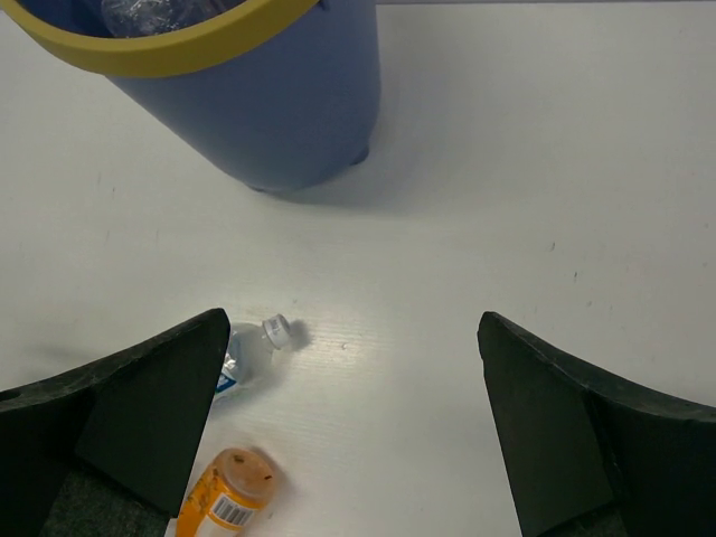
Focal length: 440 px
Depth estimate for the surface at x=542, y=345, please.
Close to 10.6 centimetres.
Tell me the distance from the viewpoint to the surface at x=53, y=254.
About 51.5 centimetres.
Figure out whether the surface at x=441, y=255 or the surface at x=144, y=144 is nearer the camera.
I'd say the surface at x=441, y=255.
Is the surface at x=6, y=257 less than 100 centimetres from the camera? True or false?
true
